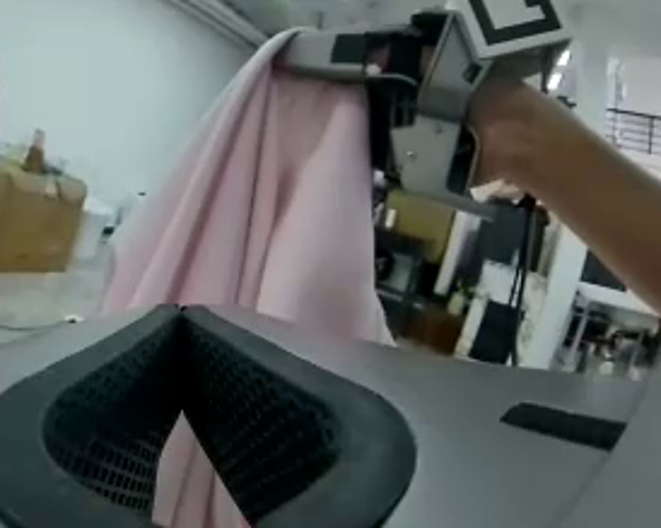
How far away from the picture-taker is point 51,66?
6.438 feet

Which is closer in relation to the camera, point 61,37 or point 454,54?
point 454,54

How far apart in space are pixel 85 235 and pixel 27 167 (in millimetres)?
731

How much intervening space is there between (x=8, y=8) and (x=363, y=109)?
2970 mm

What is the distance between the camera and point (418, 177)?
9.19 inches

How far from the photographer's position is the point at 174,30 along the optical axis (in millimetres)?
2930

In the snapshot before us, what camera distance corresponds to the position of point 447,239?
3.506m

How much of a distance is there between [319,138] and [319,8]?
3.973 m

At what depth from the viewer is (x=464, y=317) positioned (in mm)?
3327

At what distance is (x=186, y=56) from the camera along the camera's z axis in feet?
10.516

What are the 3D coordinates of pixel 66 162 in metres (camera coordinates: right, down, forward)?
(-2.088, -0.712, 2.371)

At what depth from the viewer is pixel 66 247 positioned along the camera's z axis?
2.040m

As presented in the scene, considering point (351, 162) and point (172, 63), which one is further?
point (172, 63)

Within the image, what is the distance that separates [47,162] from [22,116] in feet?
1.410

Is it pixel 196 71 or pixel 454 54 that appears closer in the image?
pixel 454 54

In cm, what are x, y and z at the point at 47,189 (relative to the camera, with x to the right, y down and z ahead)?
(-165.9, -34.9, 174.0)

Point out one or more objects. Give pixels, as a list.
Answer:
- cloth (271, 213)

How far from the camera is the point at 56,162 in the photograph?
7.509 ft
